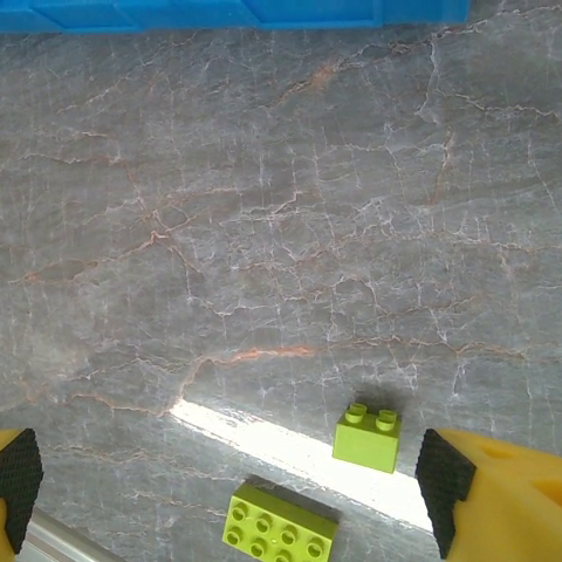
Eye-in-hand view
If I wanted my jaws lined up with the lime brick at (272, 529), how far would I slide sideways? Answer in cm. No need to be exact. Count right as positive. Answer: 3
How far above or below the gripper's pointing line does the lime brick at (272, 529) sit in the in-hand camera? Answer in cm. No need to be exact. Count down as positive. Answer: 18
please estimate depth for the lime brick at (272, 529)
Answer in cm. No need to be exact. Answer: 27
